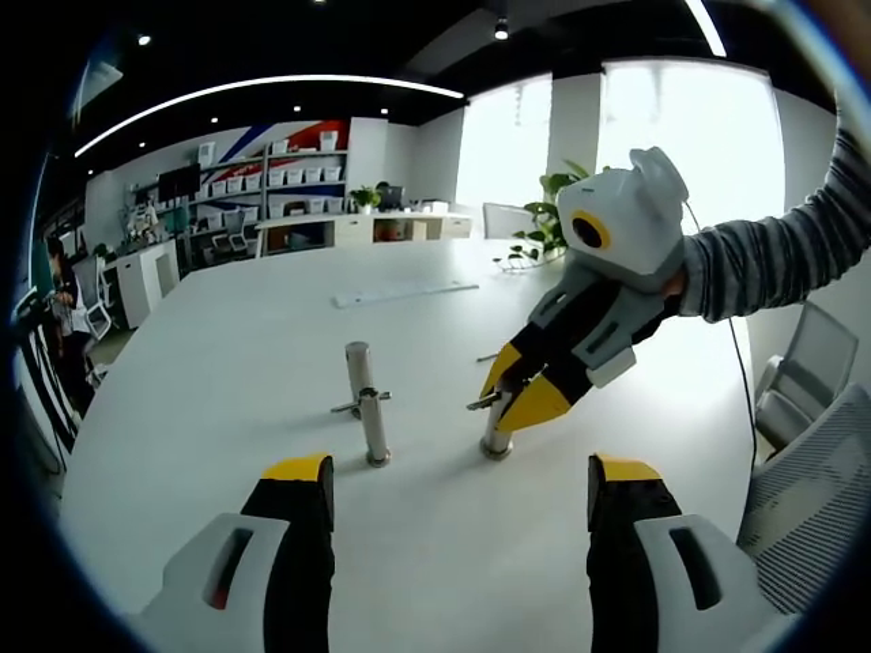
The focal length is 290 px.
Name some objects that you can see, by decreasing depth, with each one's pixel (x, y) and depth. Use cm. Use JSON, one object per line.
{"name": "white storage bin", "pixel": [334, 206], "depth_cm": 431.6}
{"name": "white storage bin", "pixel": [315, 206], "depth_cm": 413.9}
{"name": "white storage bin", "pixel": [330, 173], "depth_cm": 409.1}
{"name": "white storage bin", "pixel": [312, 174], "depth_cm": 391.7}
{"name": "white storage bin", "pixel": [328, 140], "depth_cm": 387.4}
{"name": "white storage bin", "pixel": [294, 176], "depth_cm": 374.4}
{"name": "white storage bin", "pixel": [275, 176], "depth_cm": 357.4}
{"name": "white storage bin", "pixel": [251, 214], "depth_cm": 353.1}
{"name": "white storage bin", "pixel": [252, 181], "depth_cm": 341.8}
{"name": "green potted plant", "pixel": [366, 197], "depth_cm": 292.2}
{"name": "gray mesh chair", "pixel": [500, 221], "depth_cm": 167.5}
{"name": "green potted plant", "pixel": [545, 244], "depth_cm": 75.8}
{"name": "metal cylinder", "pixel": [496, 445], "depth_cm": 20.5}
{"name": "metal cylinder", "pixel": [379, 453], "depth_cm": 18.7}

